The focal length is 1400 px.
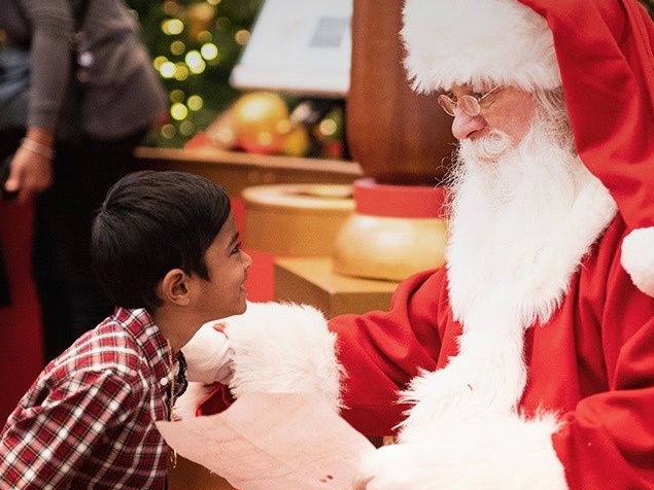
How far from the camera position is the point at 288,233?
3.13 meters

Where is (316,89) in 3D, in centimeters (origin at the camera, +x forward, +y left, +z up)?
(420, 3, 47)

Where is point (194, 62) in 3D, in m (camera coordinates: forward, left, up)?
(4.55, 0.43, 0.59)

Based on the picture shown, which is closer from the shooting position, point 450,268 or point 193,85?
point 450,268

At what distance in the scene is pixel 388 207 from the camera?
2.78 meters

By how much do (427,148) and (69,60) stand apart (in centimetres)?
119

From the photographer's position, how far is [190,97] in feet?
15.0

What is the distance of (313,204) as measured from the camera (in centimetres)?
312

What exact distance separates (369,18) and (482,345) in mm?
1093

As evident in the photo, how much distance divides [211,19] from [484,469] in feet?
10.3

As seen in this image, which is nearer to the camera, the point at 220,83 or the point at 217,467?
the point at 217,467

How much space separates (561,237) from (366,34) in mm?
1061

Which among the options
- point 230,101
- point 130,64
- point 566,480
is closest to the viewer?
point 566,480

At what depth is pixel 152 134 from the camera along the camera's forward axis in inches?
177

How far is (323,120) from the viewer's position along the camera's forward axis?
14.2 ft

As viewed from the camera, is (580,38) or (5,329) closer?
(580,38)

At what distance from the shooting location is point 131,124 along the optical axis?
3679 mm

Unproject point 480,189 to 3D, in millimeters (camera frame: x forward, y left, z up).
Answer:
(2000, -220, 79)

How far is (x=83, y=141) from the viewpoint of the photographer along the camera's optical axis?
144 inches

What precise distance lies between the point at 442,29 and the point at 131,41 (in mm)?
1894

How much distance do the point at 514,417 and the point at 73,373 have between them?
21.4 inches

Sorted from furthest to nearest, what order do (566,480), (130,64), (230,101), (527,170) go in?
(230,101) → (130,64) → (527,170) → (566,480)

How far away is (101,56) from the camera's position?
3.65m
